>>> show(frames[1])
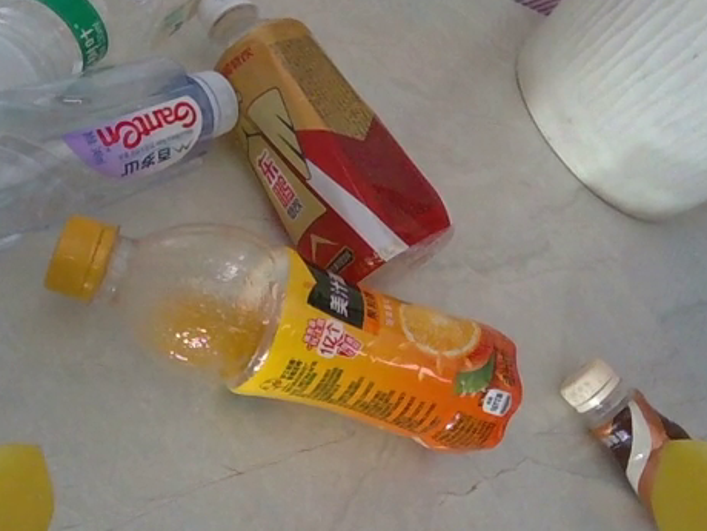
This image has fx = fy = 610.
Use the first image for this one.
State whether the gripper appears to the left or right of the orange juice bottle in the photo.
right

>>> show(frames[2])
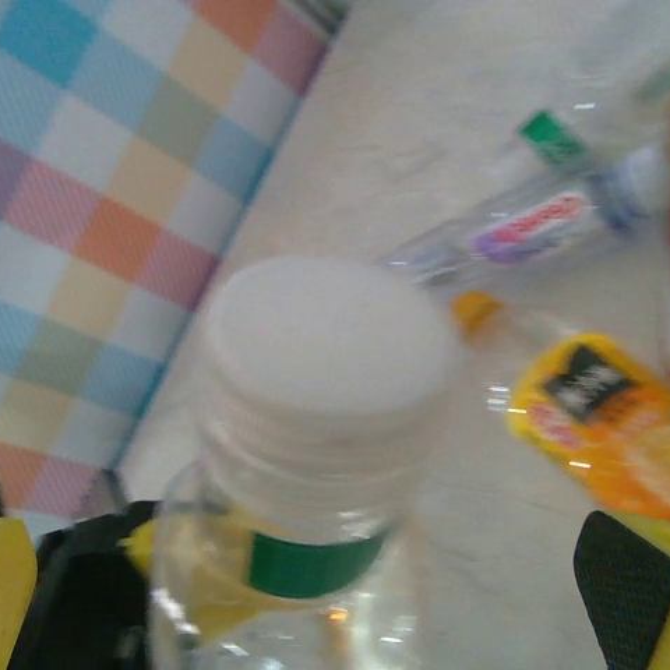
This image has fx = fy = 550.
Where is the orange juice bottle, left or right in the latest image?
right

